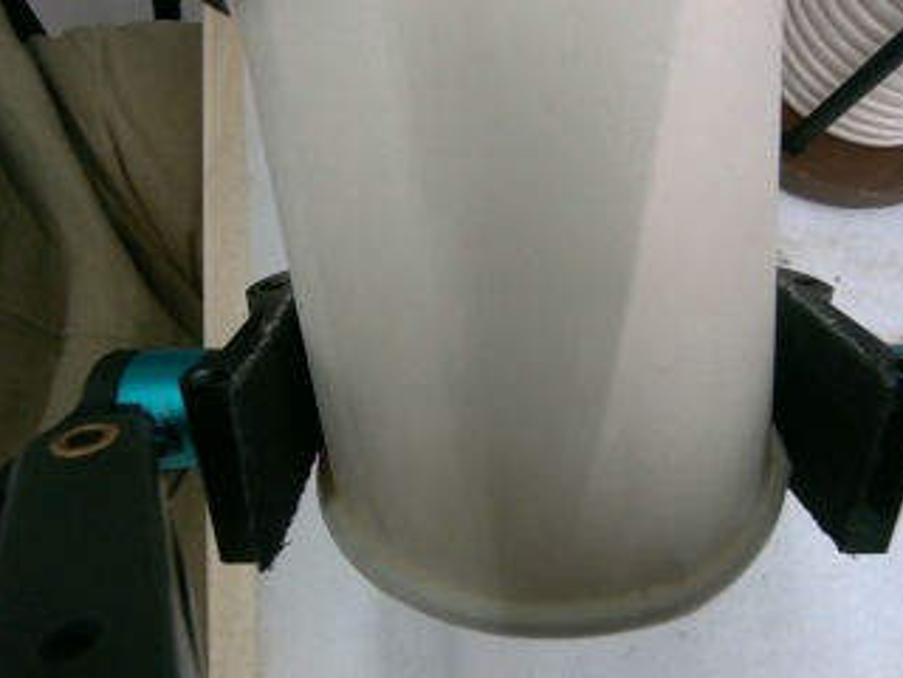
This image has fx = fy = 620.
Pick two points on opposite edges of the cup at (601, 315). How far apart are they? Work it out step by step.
Physical size: about 6.2 cm
Edges: (301, 319), (775, 313)
Apparent size = sqrt((775 - 301)^2 + (319 - 313)^2) = 474 px
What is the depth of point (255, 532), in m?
0.080
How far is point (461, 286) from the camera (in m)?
0.066
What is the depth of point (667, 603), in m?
0.078
